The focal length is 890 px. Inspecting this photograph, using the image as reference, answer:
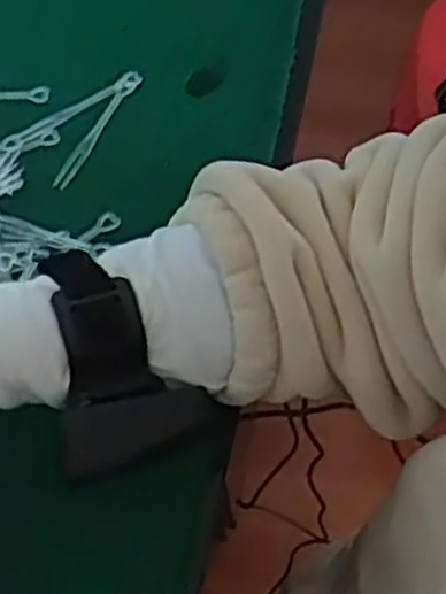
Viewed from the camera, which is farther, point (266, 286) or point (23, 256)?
point (23, 256)

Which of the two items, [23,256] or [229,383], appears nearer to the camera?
[229,383]

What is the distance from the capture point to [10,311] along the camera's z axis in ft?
1.252

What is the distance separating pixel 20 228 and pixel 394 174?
0.220 meters

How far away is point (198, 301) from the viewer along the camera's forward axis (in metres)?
0.397

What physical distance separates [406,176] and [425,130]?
3.4cm

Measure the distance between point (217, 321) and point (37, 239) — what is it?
0.478ft

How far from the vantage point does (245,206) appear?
0.400 metres

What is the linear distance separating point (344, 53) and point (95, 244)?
1.088 metres

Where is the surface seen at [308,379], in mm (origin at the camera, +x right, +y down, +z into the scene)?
(40, 39, 413)

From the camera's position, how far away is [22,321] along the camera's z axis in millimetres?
379

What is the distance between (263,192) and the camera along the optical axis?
0.402 m

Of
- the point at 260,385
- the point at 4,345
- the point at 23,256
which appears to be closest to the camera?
the point at 4,345

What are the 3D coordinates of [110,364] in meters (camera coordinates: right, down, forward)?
(-0.049, 0.030, 0.397)

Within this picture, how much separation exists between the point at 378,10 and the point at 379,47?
2.83 inches

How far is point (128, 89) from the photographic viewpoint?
54.7 centimetres

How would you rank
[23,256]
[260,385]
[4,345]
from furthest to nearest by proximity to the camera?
[23,256] > [260,385] > [4,345]

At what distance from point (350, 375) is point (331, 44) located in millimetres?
1156

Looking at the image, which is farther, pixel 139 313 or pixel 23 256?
pixel 23 256

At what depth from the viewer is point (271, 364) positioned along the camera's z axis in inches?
16.09

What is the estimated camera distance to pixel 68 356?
388 mm

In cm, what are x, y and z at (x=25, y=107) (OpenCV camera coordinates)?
(-11.7, -11.2, 54.3)

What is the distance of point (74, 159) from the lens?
525mm
